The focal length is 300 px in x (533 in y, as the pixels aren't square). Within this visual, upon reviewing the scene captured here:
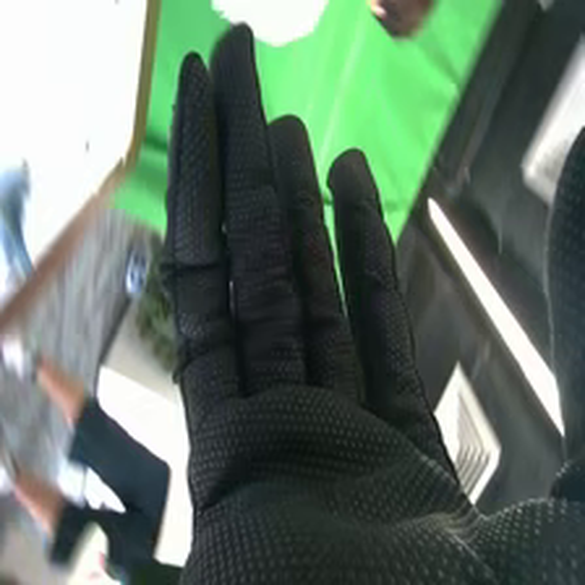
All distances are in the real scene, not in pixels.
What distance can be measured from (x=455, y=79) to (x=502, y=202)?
42.66 inches

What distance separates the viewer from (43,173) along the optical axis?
0.792 ft

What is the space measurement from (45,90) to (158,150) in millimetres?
1209

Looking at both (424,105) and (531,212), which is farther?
(531,212)

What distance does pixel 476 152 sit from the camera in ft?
7.426

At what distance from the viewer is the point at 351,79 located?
126.1cm

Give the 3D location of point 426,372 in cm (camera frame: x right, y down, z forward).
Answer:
(99.1, 34.8, 221.9)

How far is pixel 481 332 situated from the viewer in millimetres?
1918

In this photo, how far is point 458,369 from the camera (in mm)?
1988

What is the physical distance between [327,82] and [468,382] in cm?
147.8

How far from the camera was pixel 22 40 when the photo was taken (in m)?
0.196

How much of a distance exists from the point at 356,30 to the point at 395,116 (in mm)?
285

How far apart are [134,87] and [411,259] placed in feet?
7.992

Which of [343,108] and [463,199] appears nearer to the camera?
[343,108]

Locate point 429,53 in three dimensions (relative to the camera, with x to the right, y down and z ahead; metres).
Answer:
(0.574, -0.570, 1.254)

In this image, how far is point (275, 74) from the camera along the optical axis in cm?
122.4

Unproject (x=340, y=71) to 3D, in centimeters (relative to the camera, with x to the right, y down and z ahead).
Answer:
(19.2, -52.1, 124.7)

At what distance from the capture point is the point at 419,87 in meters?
1.295

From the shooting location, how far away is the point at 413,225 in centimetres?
253.1

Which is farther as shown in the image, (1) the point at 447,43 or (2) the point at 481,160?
(2) the point at 481,160

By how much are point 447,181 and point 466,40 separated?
1327 millimetres
